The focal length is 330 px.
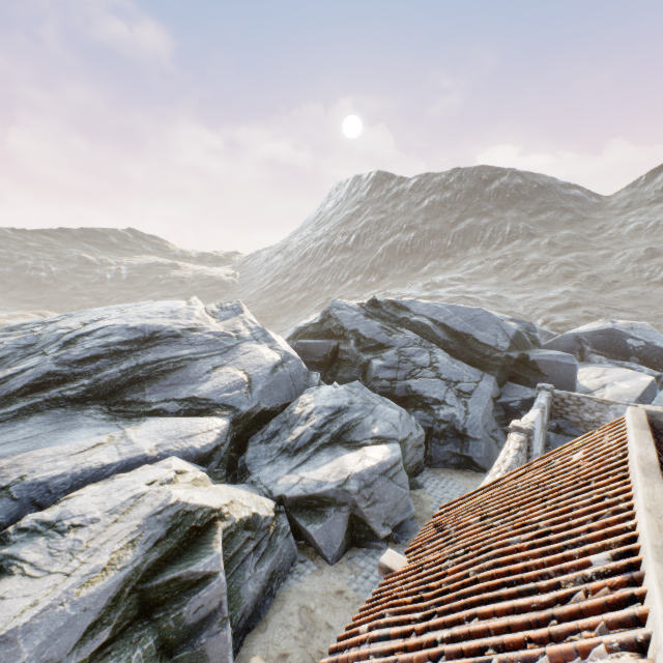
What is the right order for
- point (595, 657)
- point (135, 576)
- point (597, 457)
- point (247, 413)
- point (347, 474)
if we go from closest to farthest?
point (595, 657) → point (597, 457) → point (135, 576) → point (347, 474) → point (247, 413)

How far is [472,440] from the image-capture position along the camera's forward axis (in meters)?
14.7

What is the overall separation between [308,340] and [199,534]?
15.3 m

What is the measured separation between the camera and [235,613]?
7.48 m

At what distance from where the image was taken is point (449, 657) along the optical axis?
300 centimetres

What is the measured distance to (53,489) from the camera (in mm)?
8781

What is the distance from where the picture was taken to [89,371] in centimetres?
1379

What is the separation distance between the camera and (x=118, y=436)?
1092 centimetres

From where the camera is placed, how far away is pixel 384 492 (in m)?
10.7

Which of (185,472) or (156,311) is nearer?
(185,472)

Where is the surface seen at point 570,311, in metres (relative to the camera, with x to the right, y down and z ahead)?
(30.25, -2.56, 42.00)

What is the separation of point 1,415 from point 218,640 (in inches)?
446

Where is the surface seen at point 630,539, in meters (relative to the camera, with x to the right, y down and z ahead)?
(2.55, 1.77, 2.83)

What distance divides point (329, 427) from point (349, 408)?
133cm

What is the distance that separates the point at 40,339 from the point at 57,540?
42.7 ft

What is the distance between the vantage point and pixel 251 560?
8406 millimetres

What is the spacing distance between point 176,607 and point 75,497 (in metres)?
4.03

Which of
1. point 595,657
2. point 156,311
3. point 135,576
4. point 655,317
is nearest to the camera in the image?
point 595,657

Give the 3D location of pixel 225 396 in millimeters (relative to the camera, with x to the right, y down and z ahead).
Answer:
(-4217, 2571, 13164)

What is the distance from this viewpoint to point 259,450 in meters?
12.8

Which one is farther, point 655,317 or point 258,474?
point 655,317

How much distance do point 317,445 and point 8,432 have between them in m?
10.5
